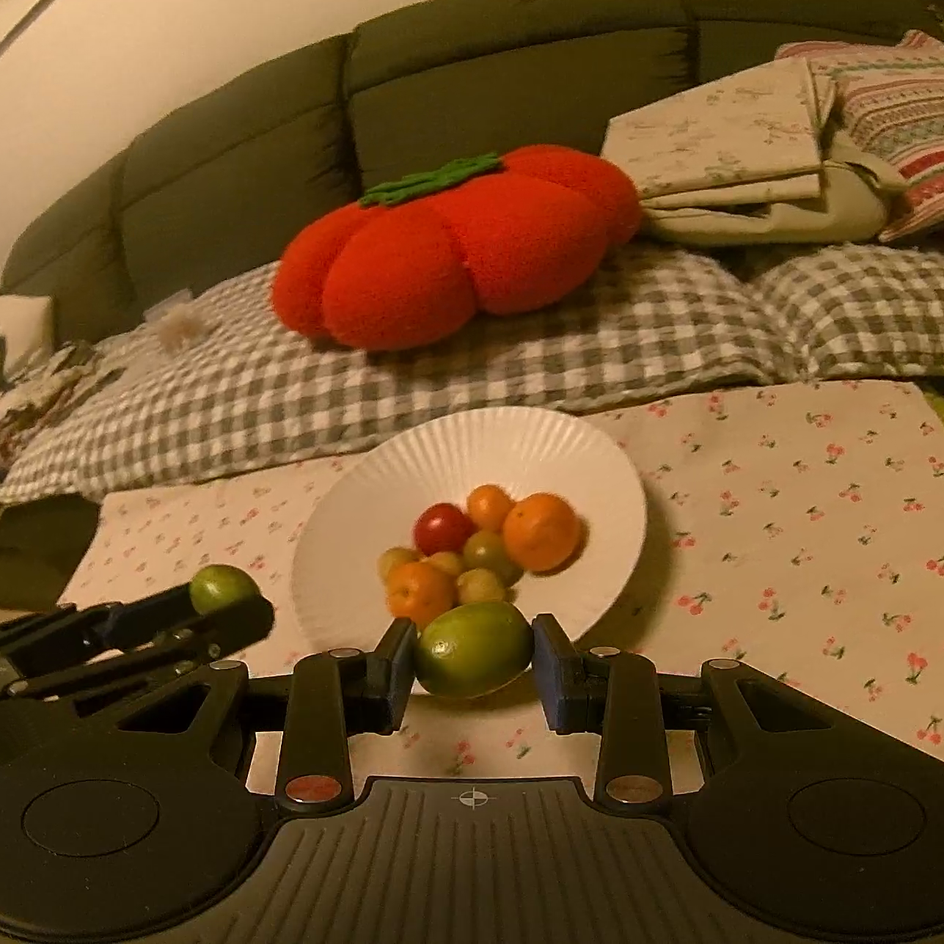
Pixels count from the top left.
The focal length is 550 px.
Question: The orange located at x=541, y=528 less wide than 10 centimetres? Reply YES or NO.
Answer: YES

Question: Please tell me whether the green fruit located at x=472, y=650 or the red fruit located at x=444, y=528 is farther from the camera.
Answer: the red fruit

Question: I'd like the distance from the camera to the white plate. Answer in cm. Roughly is fine.
Answer: 35 centimetres

Question: What's the camera depth reading for the orange located at x=541, y=528, in cm? Roughly is fine.
Answer: 28 centimetres

